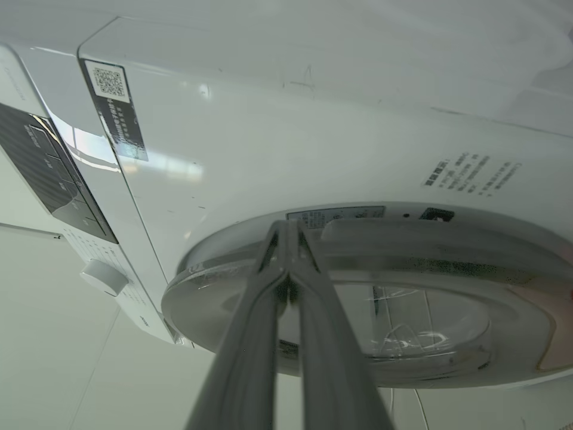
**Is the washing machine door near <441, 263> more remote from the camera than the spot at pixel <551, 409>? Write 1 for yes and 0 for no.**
0

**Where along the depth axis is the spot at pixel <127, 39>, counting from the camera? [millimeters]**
169

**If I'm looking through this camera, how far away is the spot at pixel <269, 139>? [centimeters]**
17.8

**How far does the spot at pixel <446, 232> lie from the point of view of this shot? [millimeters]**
193

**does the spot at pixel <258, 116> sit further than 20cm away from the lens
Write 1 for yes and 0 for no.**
0

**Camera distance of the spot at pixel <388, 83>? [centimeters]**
16.9

